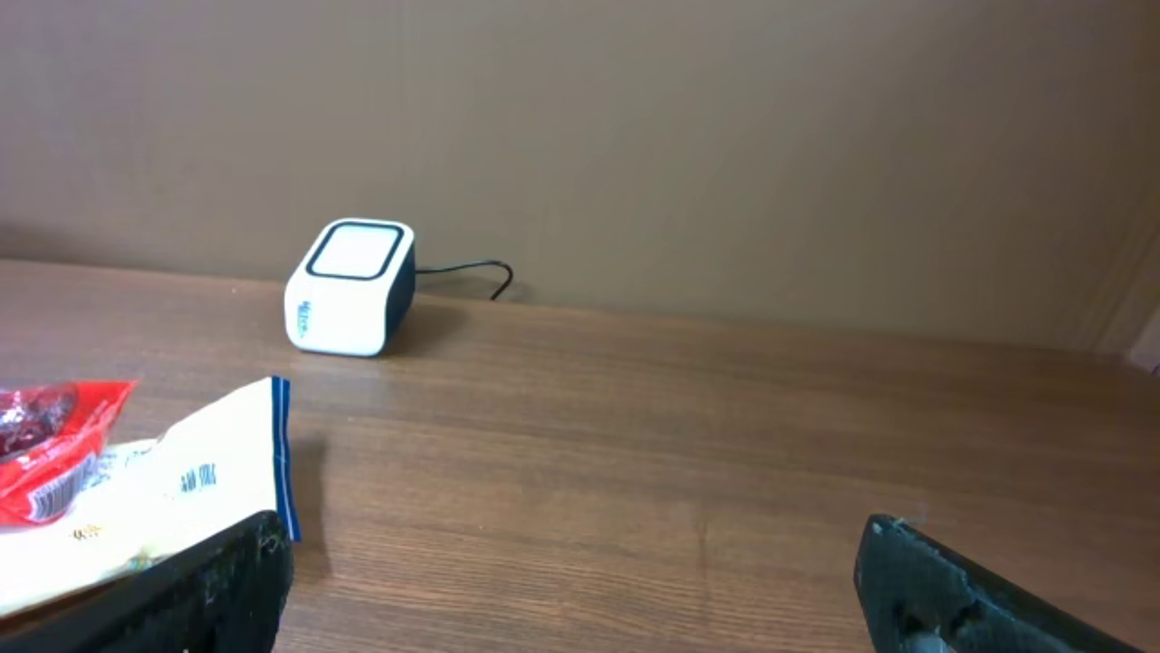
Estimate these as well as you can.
Sliding the white barcode scanner straight sideways in the image until it meets the printed barcode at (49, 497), which direction would it travel: right or left?
left
With two side-by-side cameras at this spot, which would have the smaller pixel offset between views: the printed barcode or the white barcode scanner?
the white barcode scanner
If the white barcode scanner gets picked up only if it is not closer to the camera than the printed barcode, does the white barcode scanner get picked up?
yes
Viewing this image upside down (turned, not mirrored), which side of the printed barcode is the white barcode scanner on, left or right?
left
